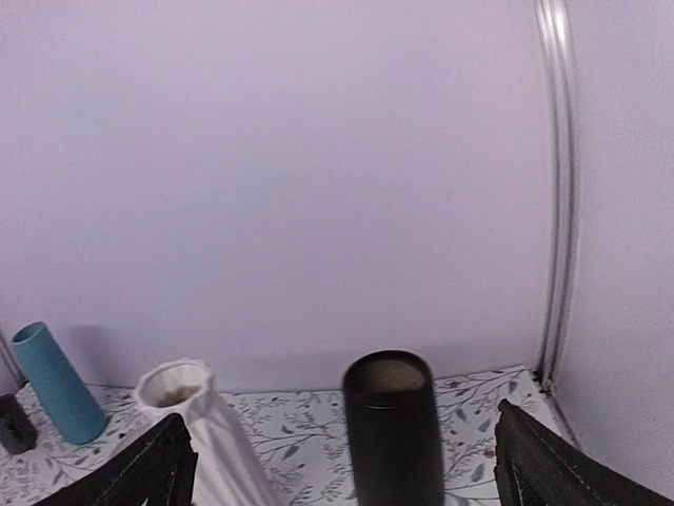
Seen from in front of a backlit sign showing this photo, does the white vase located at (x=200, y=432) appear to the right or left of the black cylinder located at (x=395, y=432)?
Left
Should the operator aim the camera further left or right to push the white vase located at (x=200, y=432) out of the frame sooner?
Right
